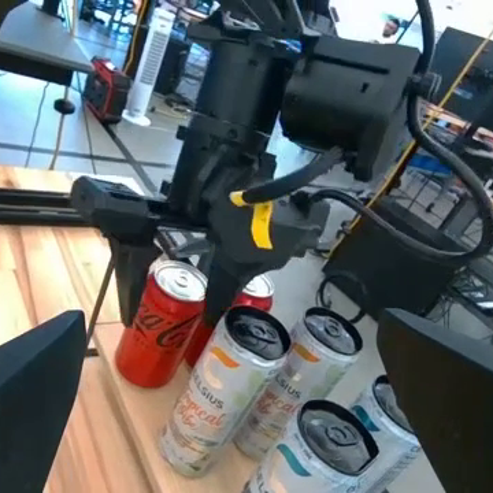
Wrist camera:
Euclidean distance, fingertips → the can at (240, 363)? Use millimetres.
Approx. 216 millimetres
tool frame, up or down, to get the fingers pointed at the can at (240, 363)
Down
